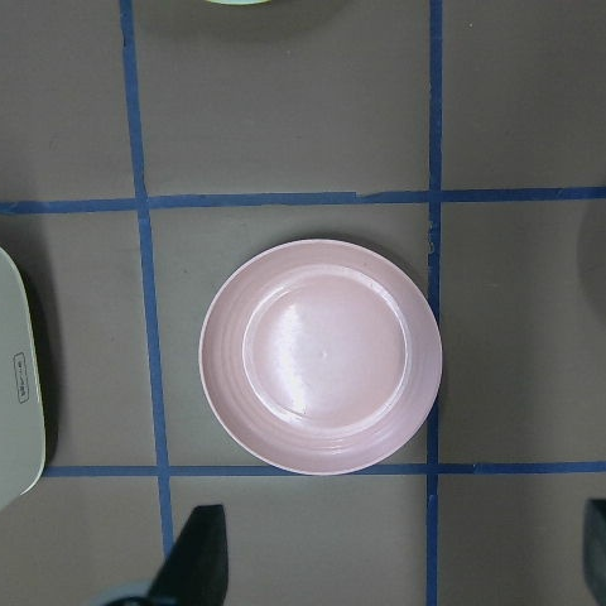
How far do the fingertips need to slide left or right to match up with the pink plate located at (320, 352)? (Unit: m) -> Should be 0.046 metres left.
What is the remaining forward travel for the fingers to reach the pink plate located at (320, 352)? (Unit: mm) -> Approximately 348 millimetres.
